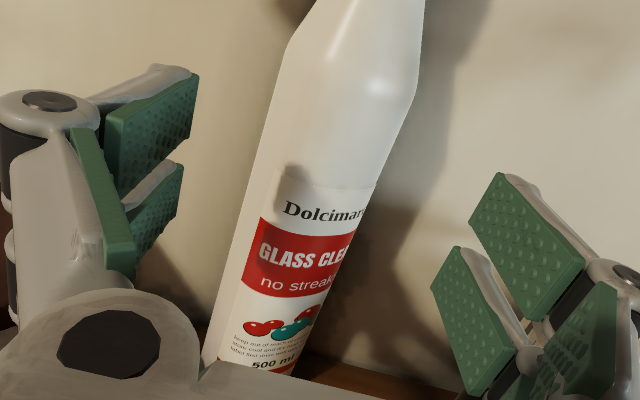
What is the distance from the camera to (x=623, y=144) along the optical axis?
0.761 ft

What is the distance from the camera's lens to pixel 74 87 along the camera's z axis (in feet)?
0.744

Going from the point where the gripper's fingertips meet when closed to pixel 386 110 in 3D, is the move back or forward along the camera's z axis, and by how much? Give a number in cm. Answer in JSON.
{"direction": "forward", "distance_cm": 4.1}

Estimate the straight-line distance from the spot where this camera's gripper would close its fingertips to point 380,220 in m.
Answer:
0.137

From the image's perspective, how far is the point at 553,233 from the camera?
0.323 feet

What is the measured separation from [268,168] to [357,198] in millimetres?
44

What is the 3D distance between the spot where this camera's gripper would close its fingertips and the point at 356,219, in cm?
7.8

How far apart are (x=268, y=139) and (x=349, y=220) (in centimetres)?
5.6

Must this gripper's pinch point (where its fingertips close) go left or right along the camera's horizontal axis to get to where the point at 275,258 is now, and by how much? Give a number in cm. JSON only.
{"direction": "left", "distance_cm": 2.5}

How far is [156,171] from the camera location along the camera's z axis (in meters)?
0.121

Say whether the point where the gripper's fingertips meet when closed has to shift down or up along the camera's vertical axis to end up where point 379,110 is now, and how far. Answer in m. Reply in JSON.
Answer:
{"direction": "up", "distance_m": 0.039}

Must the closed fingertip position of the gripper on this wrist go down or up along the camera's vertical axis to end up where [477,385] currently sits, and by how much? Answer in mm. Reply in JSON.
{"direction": "down", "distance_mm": 49}

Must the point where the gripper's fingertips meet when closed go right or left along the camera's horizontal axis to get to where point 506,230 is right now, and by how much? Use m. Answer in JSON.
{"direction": "right", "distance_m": 0.050}

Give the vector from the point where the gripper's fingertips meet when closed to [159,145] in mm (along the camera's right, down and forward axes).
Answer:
(-44, -15, -26)

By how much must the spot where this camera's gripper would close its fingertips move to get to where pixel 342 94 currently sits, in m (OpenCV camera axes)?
(0.006, -0.043, 0.030)

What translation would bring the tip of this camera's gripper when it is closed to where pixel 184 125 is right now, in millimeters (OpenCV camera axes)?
(-43, -23, -10)

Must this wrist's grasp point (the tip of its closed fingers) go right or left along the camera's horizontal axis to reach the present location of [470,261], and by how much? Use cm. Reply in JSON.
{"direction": "right", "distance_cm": 4.7}

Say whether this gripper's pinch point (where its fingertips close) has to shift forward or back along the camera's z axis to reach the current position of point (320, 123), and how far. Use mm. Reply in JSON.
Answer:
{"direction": "forward", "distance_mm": 36}

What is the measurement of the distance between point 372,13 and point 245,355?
0.187 metres

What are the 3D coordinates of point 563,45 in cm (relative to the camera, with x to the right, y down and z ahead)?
(12.5, -7.9, 20.8)
